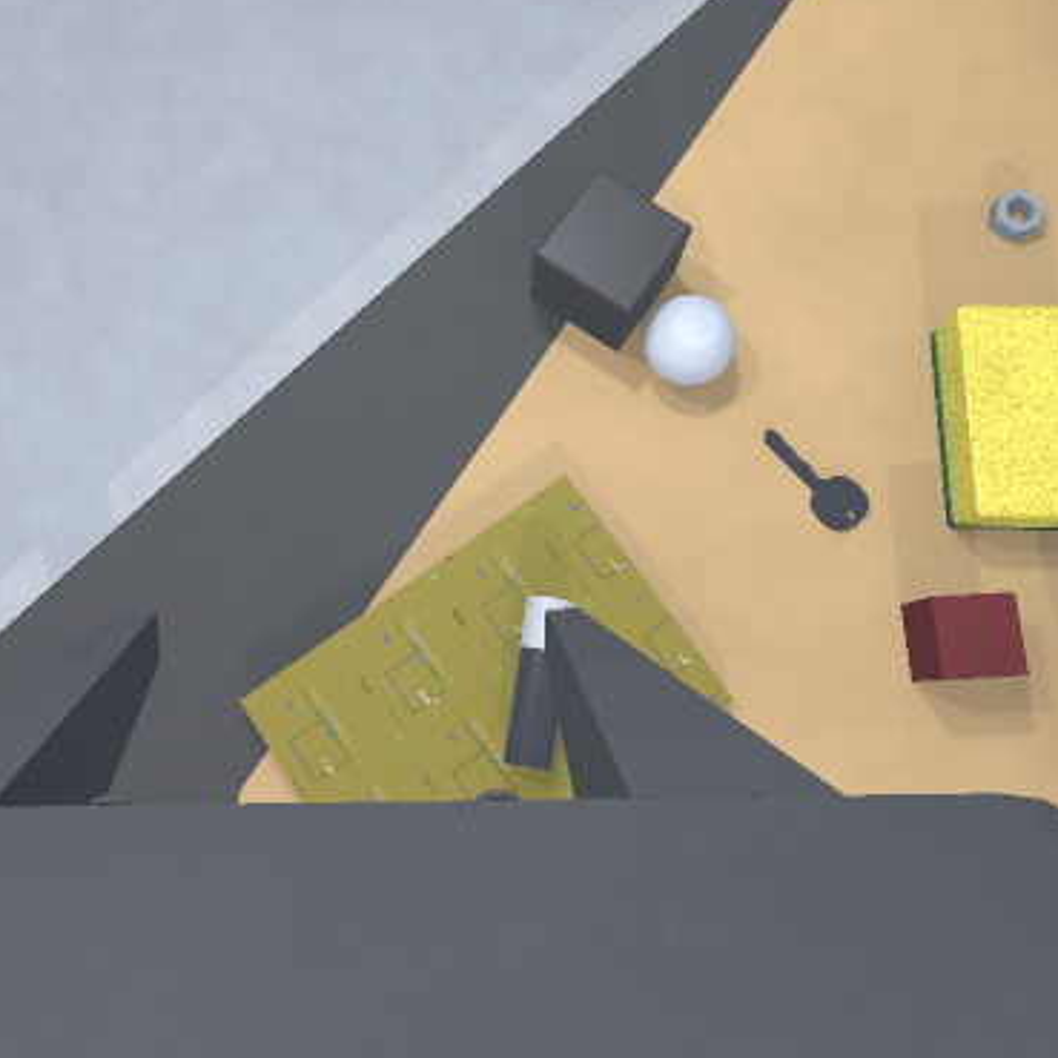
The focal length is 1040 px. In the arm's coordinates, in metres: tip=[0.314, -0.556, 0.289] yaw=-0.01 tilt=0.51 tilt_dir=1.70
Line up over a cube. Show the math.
Cube: at (964, 637)
Where the gripper would land: (446, 685)
Gap right in the picture ≈ 0.210 m
Gap up in the picture ≈ 0.014 m
Picture right, in the arm's axes = (cos(yaw), sin(yaw)) = (cos(-0.01), sin(-0.01)) = (1.000, -0.010)
Picture up, in the arm's axes = (-sin(yaw), cos(yaw)) = (0.010, 1.000)
Move = gap right × picture right + gap up × picture up = 0.210 × (1.000, -0.010) + 0.014 × (0.010, 1.000) = (0.210, 0.012) m
Goal = tip + move = (0.314, -0.556) + (0.210, 0.012) = (0.524, -0.544) m
Distance to move = √(0.210² + 0.012²) = 0.210 m
Lined up before the move (within 0.02 m)? 0.210 ≥ 0.02, so no
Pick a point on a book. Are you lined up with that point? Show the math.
Book: at (457, 663)
Where the gripper would land: (446, 685)
Gap right in the picture ≈ 0.005 m
Gap up in the picture ≈ 0.009 m
Picture right, in the arm's axes = (cos(yaw), sin(yaw)) = (cos(-0.01), sin(-0.01)) = (1.000, -0.010)
Picture up, in the arm's axes = (-sin(yaw), cos(yaw)) = (0.010, 1.000)
Move = gap right × picture right + gap up × picture up = 0.005 × (1.000, -0.010) + 0.009 × (0.010, 1.000) = (0.005, 0.009) m
Goal = tip + move = (0.314, -0.556) + (0.005, 0.009) = (0.319, -0.547) m
Distance to move = √(0.005² + 0.009²) = 0.010 m
Lined up (within 0.02 m)? 0.010 < 0.02, so yes
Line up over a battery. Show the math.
Battery: at (534, 695)
Where the gripper would land: (446, 685)
Gap right in the picture ≈ 0.037 m
Gap up in the picture ≈ -0.006 m
Picture right, in the arm's axes = (cos(yaw), sin(yaw)) = (cos(-0.01), sin(-0.01)) = (1.000, -0.010)
Picture up, in the arm's axes = (-sin(yaw), cos(yaw)) = (0.010, 1.000)
Move = gap right × picture right + gap up × picture up = 0.037 × (1.000, -0.010) + (-0.006) × (0.010, 1.000) = (0.037, -0.006) m
Goal = tip + move = (0.314, -0.556) + (0.037, -0.006) = (0.351, -0.562) m
Distance to move = √(0.037² + (-0.006)²) = 0.037 m
Lined up before the move (within 0.02 m)? 0.037 ≥ 0.02, so no
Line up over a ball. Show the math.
Ball: at (689, 339)
Where the gripper would land: (446, 685)
Gap right in the picture ≈ 0.109 m
Gap up in the picture ≈ 0.142 m
Picture right, in the arm's axes = (cos(yaw), sin(yaw)) = (cos(-0.01), sin(-0.01)) = (1.000, -0.010)
Picture up, in the arm's axes = (-sin(yaw), cos(yaw)) = (0.010, 1.000)
Move = gap right × picture right + gap up × picture up = 0.109 × (1.000, -0.010) + 0.142 × (0.010, 1.000) = (0.110, 0.141) m
Goal = tip + move = (0.314, -0.556) + (0.110, 0.141) = (0.424, -0.415) m
Distance to move = √(0.110² + 0.141²) = 0.179 m
Lined up before the move (within 0.02 m)? 0.179 ≥ 0.02, so no
